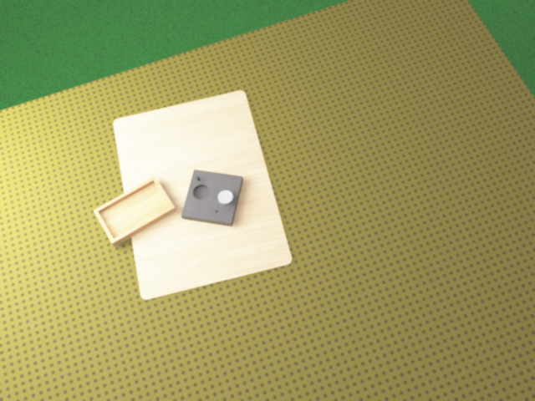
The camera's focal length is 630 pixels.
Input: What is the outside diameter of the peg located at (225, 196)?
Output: 2.6 cm
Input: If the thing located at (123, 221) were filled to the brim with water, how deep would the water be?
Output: 1.1 cm
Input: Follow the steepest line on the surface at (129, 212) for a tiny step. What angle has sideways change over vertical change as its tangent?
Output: 90 degrees
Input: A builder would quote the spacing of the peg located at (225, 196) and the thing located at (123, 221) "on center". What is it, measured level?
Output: 16.3 cm
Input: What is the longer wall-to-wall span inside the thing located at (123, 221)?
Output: 11.2 cm
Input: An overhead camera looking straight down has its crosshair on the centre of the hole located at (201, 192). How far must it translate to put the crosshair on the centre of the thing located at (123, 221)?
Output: 12.2 cm
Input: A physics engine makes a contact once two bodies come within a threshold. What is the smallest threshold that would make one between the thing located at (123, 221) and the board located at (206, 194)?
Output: 1.4 cm
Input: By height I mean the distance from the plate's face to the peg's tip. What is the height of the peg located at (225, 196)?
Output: 1.0 cm
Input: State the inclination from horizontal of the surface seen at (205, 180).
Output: 1 degree
